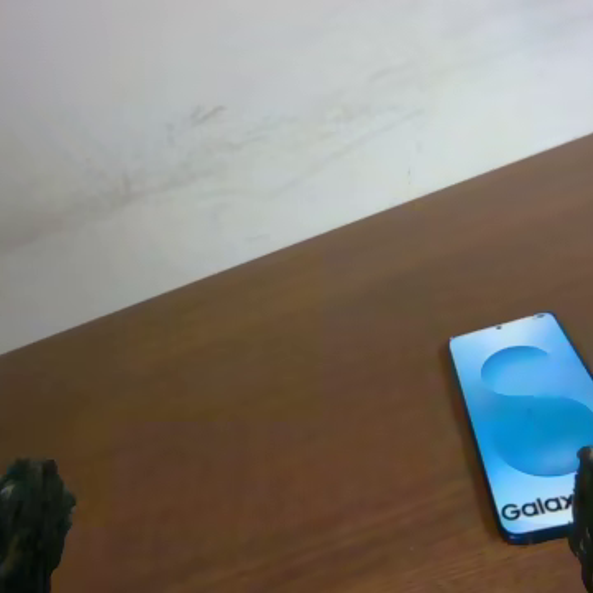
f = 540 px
<question>How far forward along the gripper's axis does the phone at x=537, y=402 sit relative to the gripper's fingertips, in inches?</question>
<answer>7.0 inches.</answer>
<question>lateral delta fingertips to the phone at x=537, y=402
(Unit: inches)</question>
<answer>Right by 4.8 inches.</answer>
